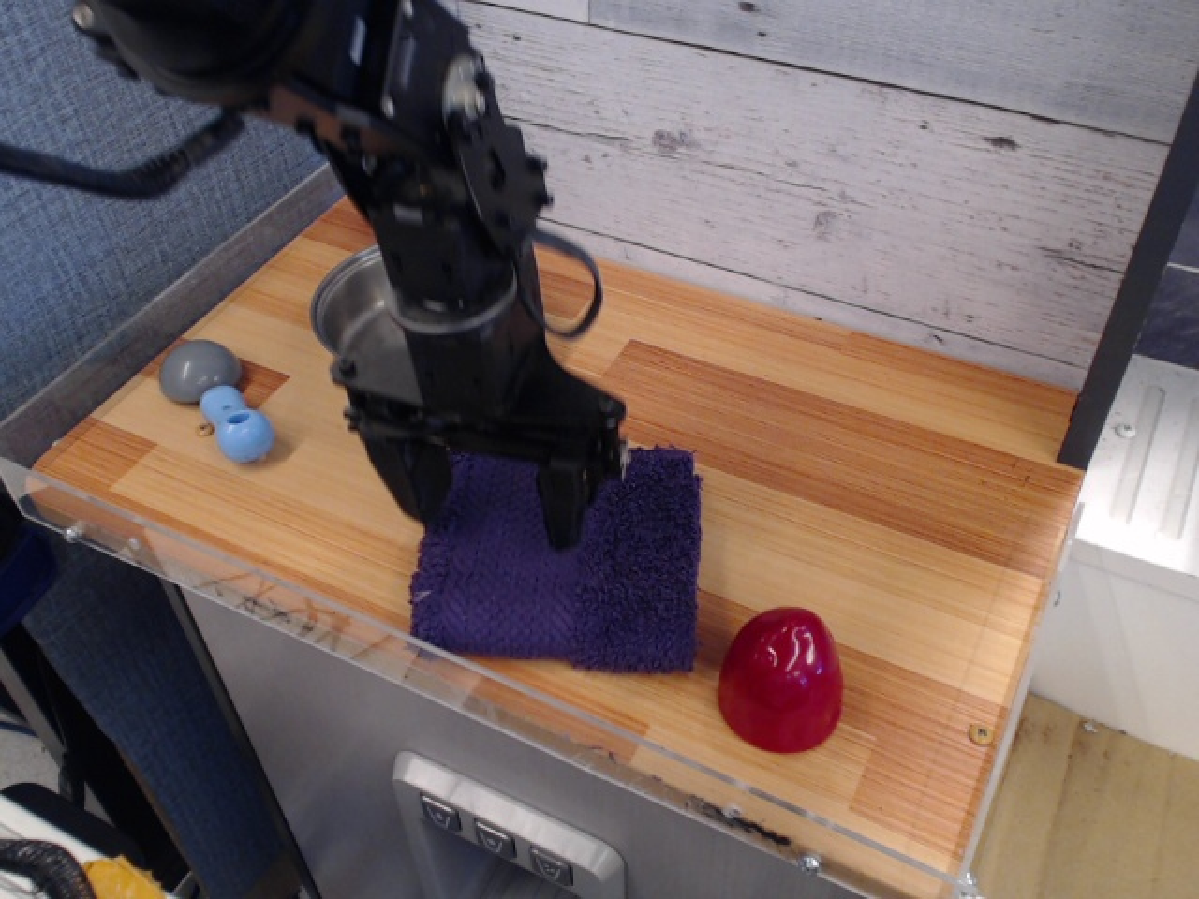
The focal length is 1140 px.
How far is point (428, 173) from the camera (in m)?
0.317
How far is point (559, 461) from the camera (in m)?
0.368
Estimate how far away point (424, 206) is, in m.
0.307
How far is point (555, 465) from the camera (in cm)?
36.8
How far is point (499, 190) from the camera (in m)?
0.305
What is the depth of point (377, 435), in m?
0.384
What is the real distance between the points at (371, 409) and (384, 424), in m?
0.008
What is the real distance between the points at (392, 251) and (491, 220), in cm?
3.4
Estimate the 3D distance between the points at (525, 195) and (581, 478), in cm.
9.5
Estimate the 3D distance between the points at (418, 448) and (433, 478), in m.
0.021
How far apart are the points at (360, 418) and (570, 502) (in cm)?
8.0
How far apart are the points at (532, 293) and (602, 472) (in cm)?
6.3
